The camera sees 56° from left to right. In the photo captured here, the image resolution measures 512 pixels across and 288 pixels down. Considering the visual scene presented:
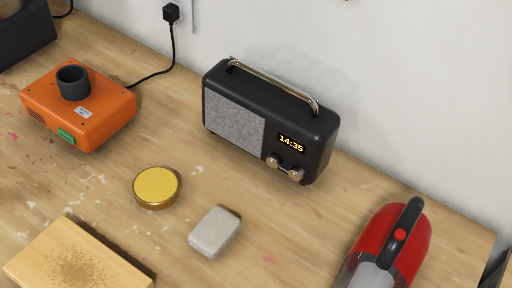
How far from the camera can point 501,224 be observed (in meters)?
0.87

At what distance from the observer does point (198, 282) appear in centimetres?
78.0

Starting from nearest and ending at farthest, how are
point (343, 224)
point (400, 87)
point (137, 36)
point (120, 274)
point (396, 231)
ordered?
point (396, 231), point (120, 274), point (400, 87), point (343, 224), point (137, 36)

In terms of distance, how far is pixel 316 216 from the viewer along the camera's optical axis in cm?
87.6

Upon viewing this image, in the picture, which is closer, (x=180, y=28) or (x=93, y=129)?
(x=93, y=129)

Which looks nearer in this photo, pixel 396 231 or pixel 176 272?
pixel 396 231

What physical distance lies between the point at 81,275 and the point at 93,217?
0.410 feet

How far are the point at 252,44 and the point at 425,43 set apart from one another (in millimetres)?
340

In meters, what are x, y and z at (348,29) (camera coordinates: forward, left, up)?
(0.794, -0.151, 0.187)

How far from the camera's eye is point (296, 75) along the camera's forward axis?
92.8 centimetres

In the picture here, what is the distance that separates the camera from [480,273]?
2.712ft

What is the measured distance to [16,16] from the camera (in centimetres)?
101.3

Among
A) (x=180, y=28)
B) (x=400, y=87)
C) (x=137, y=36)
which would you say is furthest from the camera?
(x=137, y=36)

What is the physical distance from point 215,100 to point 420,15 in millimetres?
374

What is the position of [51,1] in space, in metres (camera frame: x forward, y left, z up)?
(1.231, 0.519, 0.361)

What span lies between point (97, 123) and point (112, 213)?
17.0 cm

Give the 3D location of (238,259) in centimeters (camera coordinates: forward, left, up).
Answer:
(81.1, 2.9, -19.3)

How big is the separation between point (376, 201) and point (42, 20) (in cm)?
80.9

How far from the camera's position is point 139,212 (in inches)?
33.68

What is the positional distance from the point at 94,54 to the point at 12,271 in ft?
1.80

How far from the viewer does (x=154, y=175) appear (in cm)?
88.1

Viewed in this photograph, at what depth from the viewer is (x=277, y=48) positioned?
912 millimetres

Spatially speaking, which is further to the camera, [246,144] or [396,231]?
[246,144]
